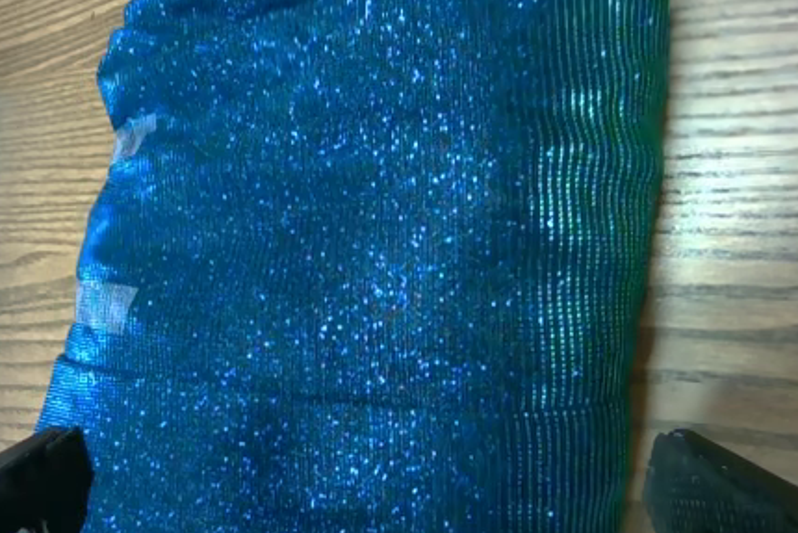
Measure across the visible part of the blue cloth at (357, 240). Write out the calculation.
Actual size ≈ 14.1 cm
Edge pixels: (86, 240), (648, 240)
Apparent size = 648 - 86 = 562 px
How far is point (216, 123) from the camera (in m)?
0.148
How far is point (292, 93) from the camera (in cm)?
13.8
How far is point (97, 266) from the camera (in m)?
0.161
